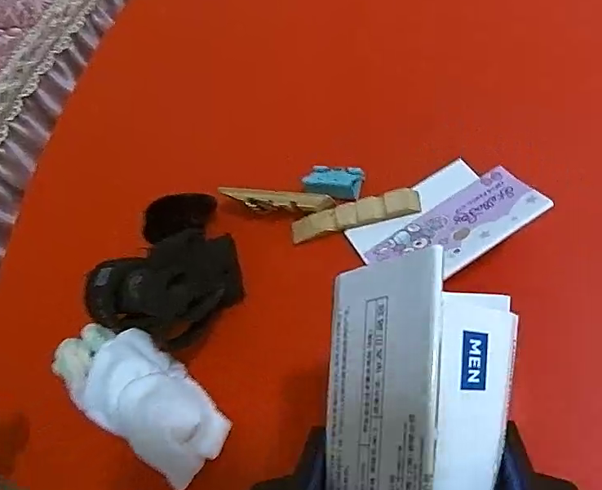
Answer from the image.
Give the pixel coordinates of the red table. [490, 31]
Could you estimate how far the surface at [276, 96] is from the camera, in cm? Reply in plain English. Close to 29.2 centimeters.
